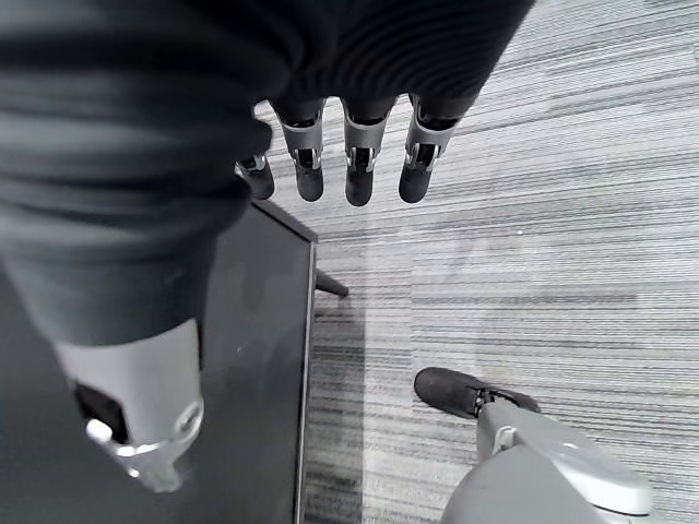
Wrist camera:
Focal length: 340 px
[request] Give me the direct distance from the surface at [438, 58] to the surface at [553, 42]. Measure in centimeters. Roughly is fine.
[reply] 77 centimeters
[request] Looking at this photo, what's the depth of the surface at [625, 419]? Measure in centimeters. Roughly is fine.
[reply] 49 centimeters
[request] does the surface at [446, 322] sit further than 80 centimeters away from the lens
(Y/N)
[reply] N
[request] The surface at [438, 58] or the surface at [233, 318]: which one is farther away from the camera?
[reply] The surface at [233, 318]
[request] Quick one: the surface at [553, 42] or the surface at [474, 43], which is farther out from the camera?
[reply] The surface at [553, 42]
